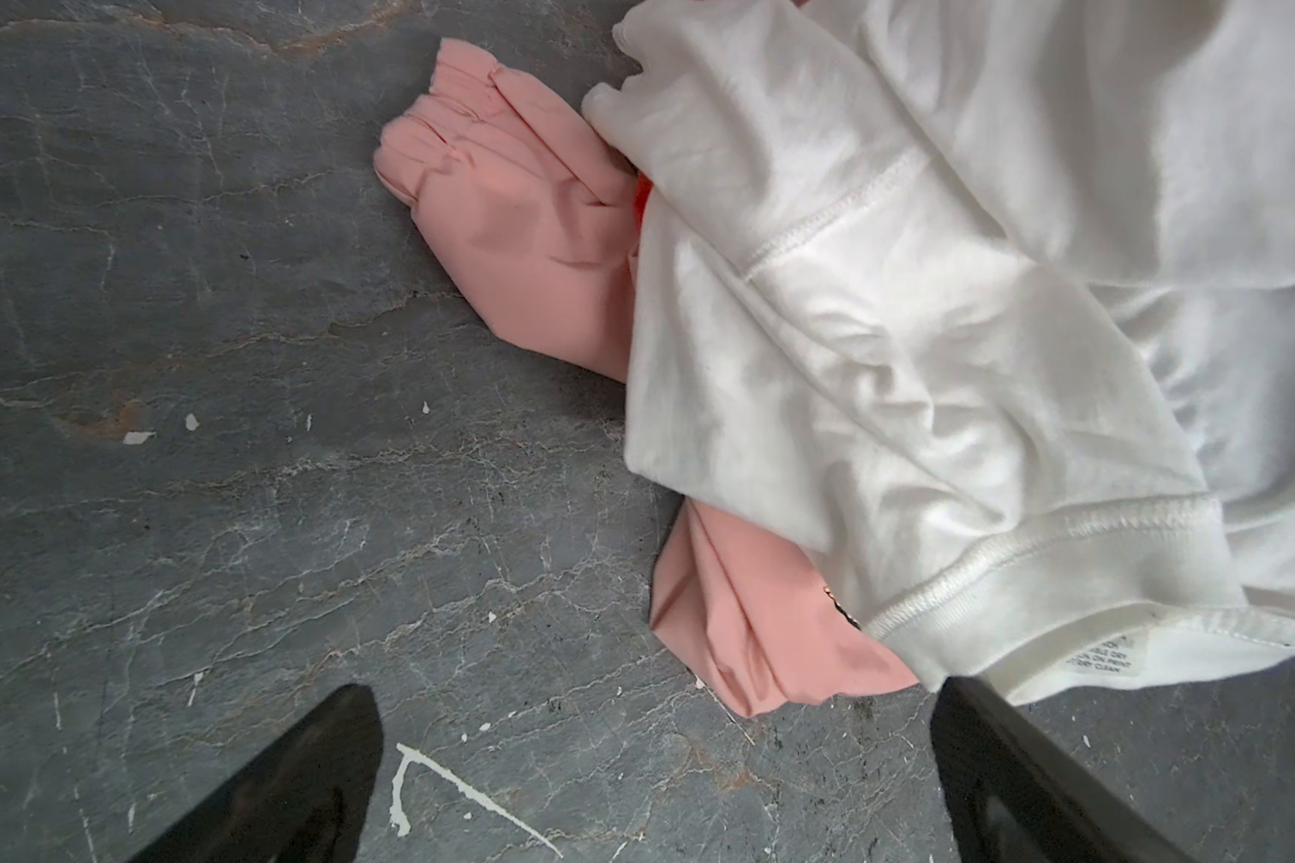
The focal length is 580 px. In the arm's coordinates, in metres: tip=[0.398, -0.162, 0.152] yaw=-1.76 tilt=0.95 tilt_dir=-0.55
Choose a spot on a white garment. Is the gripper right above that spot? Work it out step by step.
White garment: at (996, 264)
Spot straight below the gripper: (485, 695)
Gap right in the picture ≈ 0.112 m
Gap up in the picture ≈ 0.113 m
Picture right, in the arm's axes = (cos(yaw), sin(yaw)) = (cos(-1.76), sin(-1.76)) = (-0.188, -0.982)
Picture up, in the arm's axes = (-sin(yaw), cos(yaw)) = (0.982, -0.188)
Move = gap right × picture right + gap up × picture up = 0.112 × (-0.188, -0.982) + 0.113 × (0.982, -0.188) = (0.090, -0.131) m
Goal = tip + move = (0.398, -0.162) + (0.090, -0.131) = (0.488, -0.293) m
Length of the move = √(0.090² + (-0.131)²) = 0.159 m
Lined up (within 0.02 m)? 0.159 ≥ 0.02, so no
